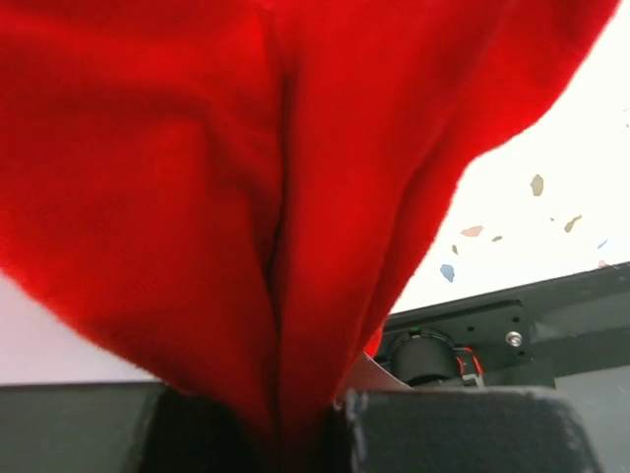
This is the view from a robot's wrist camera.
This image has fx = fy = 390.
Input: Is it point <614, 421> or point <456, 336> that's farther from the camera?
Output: Point <456, 336>.
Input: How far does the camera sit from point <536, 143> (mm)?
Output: ~297mm.
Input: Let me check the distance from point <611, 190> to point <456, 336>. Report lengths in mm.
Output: ~179mm.
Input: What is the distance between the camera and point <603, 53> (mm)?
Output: ~267mm.
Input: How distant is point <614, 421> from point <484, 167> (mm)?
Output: ~306mm.
